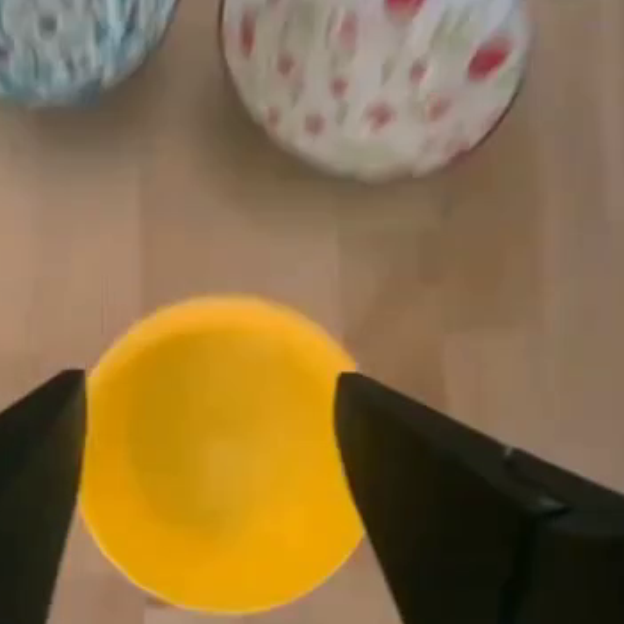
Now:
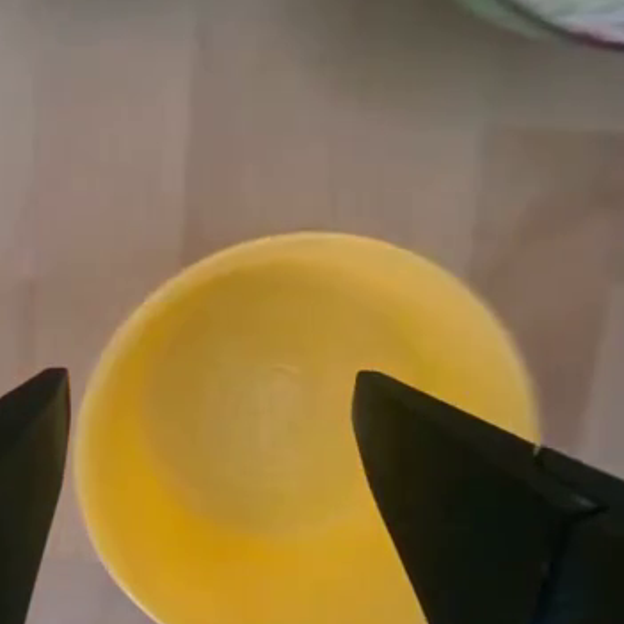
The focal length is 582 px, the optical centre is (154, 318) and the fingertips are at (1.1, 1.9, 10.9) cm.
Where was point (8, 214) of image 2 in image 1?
[20, 310]
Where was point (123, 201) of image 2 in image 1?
[98, 295]
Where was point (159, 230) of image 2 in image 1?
[124, 313]
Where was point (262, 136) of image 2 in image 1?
[189, 246]
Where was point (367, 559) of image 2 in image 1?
[298, 544]
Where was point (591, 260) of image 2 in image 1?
[427, 320]
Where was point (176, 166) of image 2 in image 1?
[133, 269]
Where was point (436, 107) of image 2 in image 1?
[303, 225]
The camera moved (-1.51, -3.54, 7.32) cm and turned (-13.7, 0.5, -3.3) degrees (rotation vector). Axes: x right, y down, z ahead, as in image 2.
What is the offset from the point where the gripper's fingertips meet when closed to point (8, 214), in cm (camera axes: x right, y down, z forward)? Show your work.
In image 1: (20, 310)
Lens distortion: small
Corrected for the turn = (20, 310) rotated by (13.7, -0.5, 3.3) degrees = (15, 159)
Parallax in y = 159 - 214 = -55 px
Pixels from centre = 159 - 318 = -159 px
Depth = (focal length · move down - pixels from centre · move ahead) / parallax = (582 · (-3.54) - (-159) · 7.32) / (-55) = (-2060.28 - (-1163.88)) / (-55) = -896.4 / (-55) = 16.3 cm
Right of the camera = (x - centre x) · depth / focal length = (8 - 154) · 16.3 / 582 = -4.1 cm
Down from the camera = (y - centre y) · depth / focal length = (214 - 318) · 16.3 / 582 = -2.9 cm
From the fingertips = (right, down, depth) - fingertips = (-4.1, -2.9, 16.3) - (1.1, 1.9, 10.9) = (-5.2, -4.8, 5.4) cm
Between the fingers? no
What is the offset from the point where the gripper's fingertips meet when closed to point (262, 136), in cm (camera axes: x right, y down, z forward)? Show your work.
In image 1: (189, 246)
Lens distortion: small
Corrected for the turn = (189, 246) rotated by (13.7, -0.5, 3.3) degrees = (194, 100)
Parallax in x = 194 - 262 = -68 px
Pixels from centre = 194 - 154 = 40 px
Depth = (focal length · move right - pixels from centre · move ahead) / parallax = (582 · (-1.51) - 40 · 7.32) / (-68) = (-878.82 - 292.8) / (-68) = -1171.62 / (-68) = 17.2 cm
Right of the camera = (x - centre x) · depth / focal length = (262 - 154) · 17.2 / 582 = 3.2 cm
Down from the camera = (y - centre y) · depth / focal length = (136 - 318) · 17.2 / 582 = -5.4 cm
From the fingertips = (right, down, depth) - fingertips = (3.2, -5.4, 17.2) - (1.1, 1.9, 10.9) = (2.1, -7.3, 6.3) cm
Between the fingers? no
